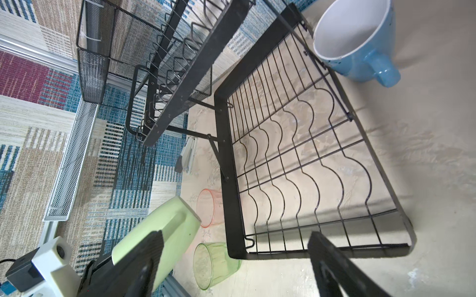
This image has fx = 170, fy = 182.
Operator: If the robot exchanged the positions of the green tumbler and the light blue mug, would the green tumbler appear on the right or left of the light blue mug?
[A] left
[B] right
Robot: B
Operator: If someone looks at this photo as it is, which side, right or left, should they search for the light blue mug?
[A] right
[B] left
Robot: A
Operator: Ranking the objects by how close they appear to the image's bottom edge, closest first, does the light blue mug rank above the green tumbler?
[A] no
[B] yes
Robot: A
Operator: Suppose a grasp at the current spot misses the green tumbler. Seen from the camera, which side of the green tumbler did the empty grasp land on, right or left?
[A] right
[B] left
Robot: A
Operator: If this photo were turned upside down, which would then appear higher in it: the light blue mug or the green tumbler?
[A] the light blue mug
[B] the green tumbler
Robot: B
